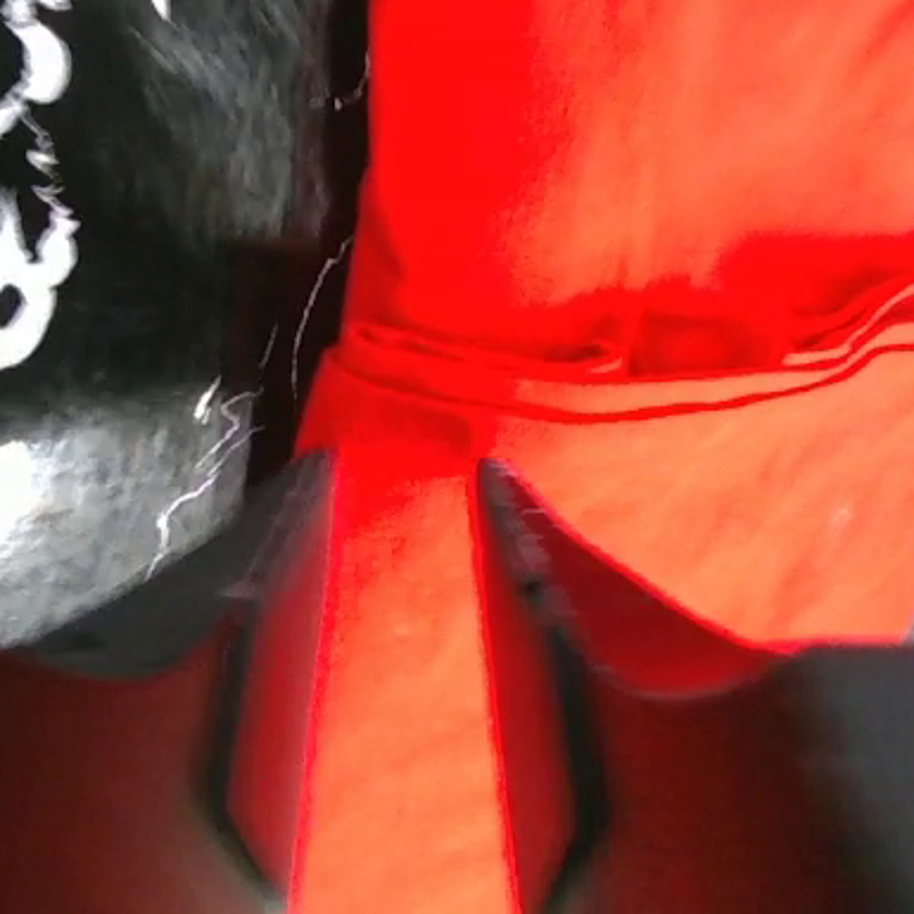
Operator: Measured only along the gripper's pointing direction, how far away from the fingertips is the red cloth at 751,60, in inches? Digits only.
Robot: 3
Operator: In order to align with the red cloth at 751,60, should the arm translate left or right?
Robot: right
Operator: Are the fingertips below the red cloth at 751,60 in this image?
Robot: yes
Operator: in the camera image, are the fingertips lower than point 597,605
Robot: no
